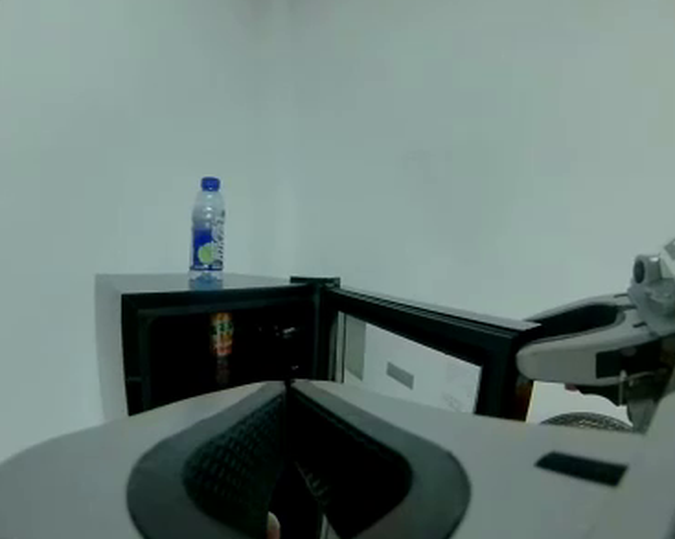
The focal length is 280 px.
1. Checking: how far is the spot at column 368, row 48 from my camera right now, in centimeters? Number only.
83.5
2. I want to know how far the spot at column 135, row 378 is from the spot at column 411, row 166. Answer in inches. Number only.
33.9
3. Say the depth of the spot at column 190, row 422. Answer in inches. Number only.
2.9
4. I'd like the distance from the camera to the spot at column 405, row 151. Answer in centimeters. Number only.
83.2
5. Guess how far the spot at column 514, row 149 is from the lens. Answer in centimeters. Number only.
71.5
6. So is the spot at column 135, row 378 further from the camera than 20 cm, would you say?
yes
